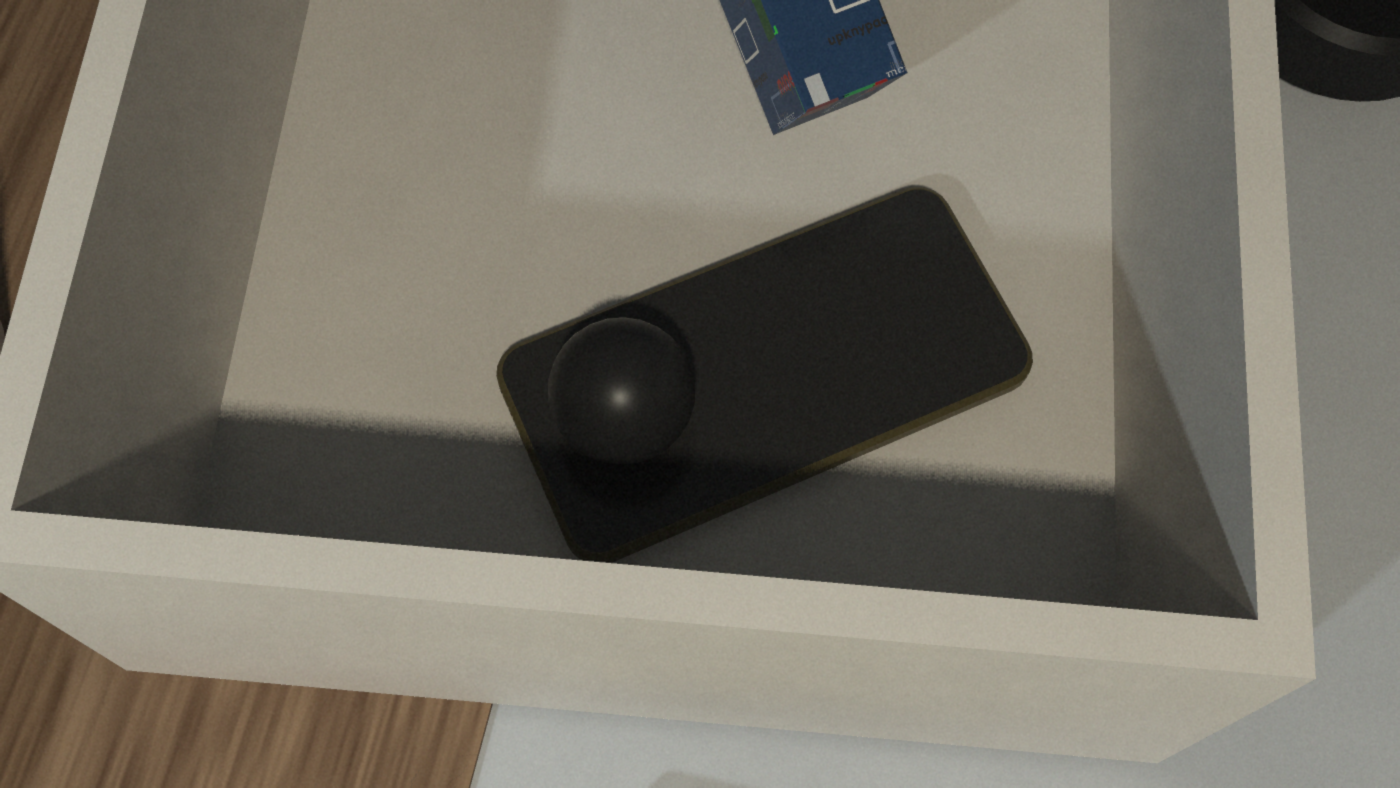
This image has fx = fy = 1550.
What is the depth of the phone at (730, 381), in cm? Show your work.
Real span ≈ 15.5 cm
Edge pixels: (533, 466), (986, 272)
Apparent span = √((986 − 533)² + (466 − 272)²) = 493 px
Distance = focal length × real span ÷ apparent span = 1550 × 15.5 ÷ 493 = 48.7 cm
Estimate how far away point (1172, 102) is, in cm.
44.5
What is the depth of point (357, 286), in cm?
49.5
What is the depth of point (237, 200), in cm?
47.8
